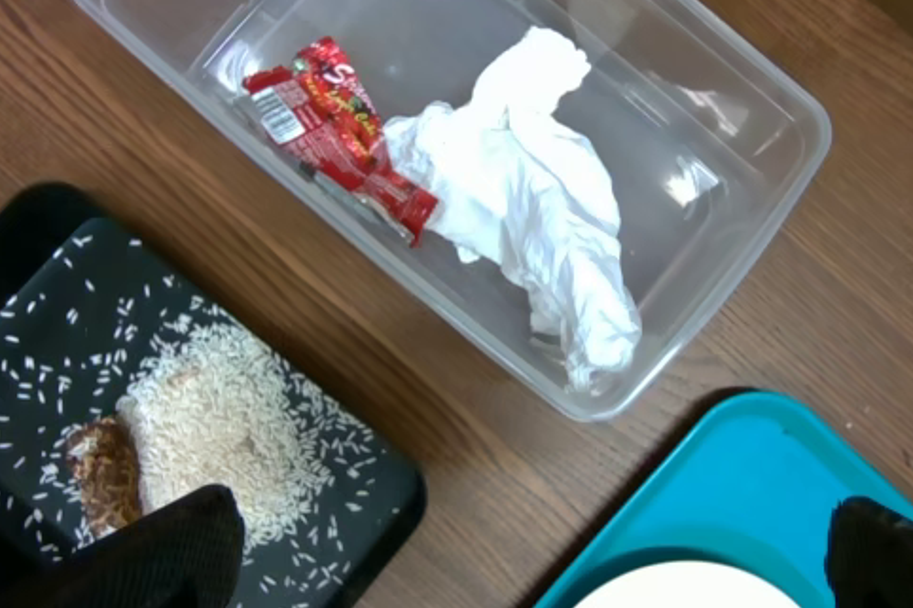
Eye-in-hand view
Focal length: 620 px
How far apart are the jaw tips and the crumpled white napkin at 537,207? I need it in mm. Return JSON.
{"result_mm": 239}
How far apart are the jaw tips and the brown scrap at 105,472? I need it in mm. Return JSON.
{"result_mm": 327}
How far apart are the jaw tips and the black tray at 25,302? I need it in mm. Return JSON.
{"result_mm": 386}
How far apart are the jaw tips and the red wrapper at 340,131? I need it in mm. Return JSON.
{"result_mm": 307}
